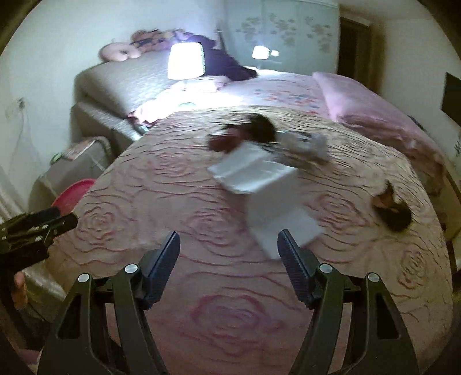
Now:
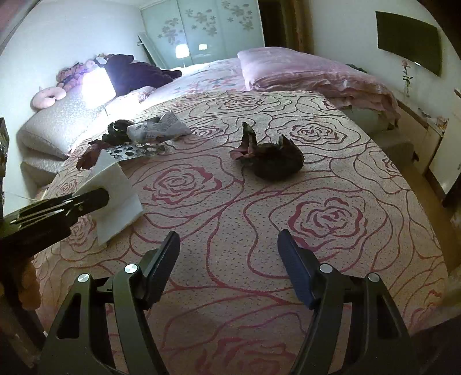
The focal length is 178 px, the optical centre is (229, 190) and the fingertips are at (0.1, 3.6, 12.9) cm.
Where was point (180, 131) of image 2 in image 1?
[327, 157]
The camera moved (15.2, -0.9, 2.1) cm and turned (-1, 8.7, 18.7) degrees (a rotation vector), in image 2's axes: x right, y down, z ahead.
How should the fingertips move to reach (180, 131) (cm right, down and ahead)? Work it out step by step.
Match in image 1: (327, 157)
Lens distortion: too large to triangulate
Depth by eye ≈ 22.9 cm
Right of the camera ≈ -6.7 cm
Down from the camera ≈ -8.1 cm
From the fingertips = (right, down, depth) - fingertips = (-6.7, -8.1, 22.9) - (0.1, 3.6, 12.9) = (-6.8, -11.7, 10.0) cm
Between the fingers? no
